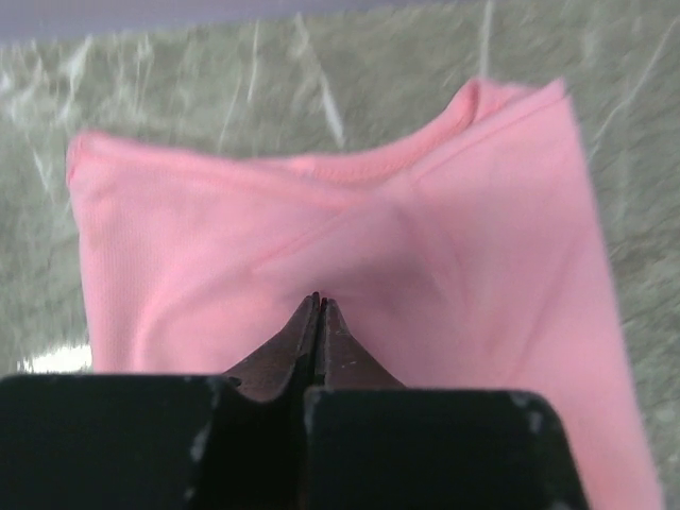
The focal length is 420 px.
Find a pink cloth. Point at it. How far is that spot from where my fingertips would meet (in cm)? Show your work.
Where the fingertips would meet: at (321, 307), depth ≈ 14.9 cm
Pink cloth: at (452, 238), depth ≈ 16.9 cm
Ahead = object depth − fingertip depth = 16.9 − 14.9 = 2.0 cm
Right of the fingertips ≈ 5.2 cm
Down from the fingertips ≈ -2.5 cm
Total distance = √(ahead² + right² + down²) = √(2.0² + 5.2² + (-2.5)²) = 6.1 cm
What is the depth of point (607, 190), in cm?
19.3
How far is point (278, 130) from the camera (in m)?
0.173
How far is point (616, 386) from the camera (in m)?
0.172
